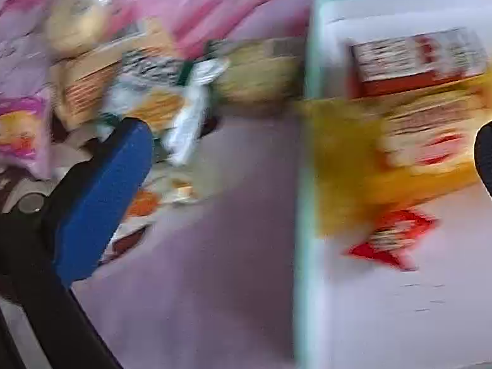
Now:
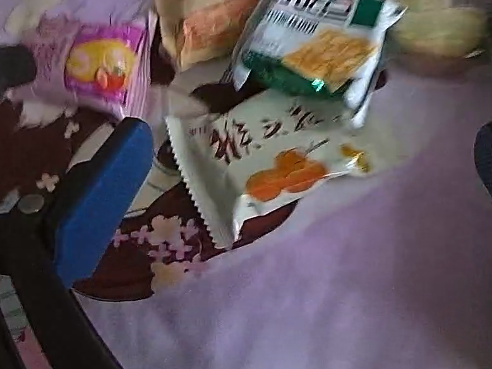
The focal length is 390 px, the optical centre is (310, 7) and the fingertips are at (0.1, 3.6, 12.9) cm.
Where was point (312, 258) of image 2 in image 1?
[162, 270]
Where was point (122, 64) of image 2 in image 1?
[29, 129]
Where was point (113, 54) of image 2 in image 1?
[21, 122]
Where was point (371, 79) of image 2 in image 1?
[188, 127]
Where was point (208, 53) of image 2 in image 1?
[89, 114]
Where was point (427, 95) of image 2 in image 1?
[248, 134]
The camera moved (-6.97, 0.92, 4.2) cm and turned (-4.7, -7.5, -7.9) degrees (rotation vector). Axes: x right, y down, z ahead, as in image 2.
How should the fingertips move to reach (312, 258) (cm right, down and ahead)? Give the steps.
Same point in image 1: (162, 270)
Lens distortion: too large to triangulate
Depth ≈ 12.8 cm
Right of the camera ≈ 0.1 cm
Down from the camera ≈ 9.7 cm
Offset = (right, down, depth) − fingertips = (0.1, 9.7, 12.8) − (0.1, 3.6, 12.9) = (0.0, 6.1, -0.1) cm
Would closing now pinch that exact spot? no
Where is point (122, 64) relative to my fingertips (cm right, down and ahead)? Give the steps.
Same point in image 1: (29, 129)
Lens distortion: too large to triangulate
Depth ≈ 18.7 cm
Right of the camera ≈ -9.9 cm
Down from the camera ≈ 3.0 cm
Offset = (right, down, depth) − fingertips = (-9.9, 3.0, 18.7) − (0.1, 3.6, 12.9) = (-10.0, -0.6, 5.8) cm
Would closing now pinch that exact spot? no
